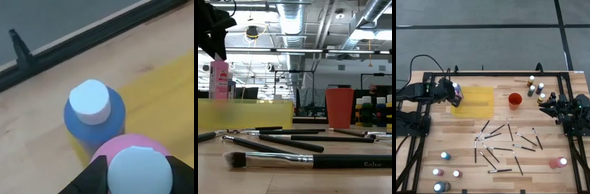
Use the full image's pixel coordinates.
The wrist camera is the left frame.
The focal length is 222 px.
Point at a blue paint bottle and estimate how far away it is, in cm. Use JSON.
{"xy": [95, 112], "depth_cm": 16.2}
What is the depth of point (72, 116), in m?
0.175
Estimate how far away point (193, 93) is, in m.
0.329
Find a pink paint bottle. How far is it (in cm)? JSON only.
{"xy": [132, 181], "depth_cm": 9.1}
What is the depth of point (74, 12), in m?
1.559
